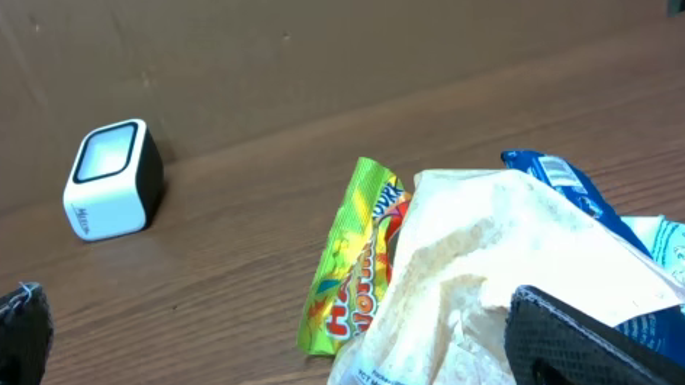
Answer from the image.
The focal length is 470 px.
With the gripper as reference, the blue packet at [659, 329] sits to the right.
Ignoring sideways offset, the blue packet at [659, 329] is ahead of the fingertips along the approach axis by 2.7 inches.
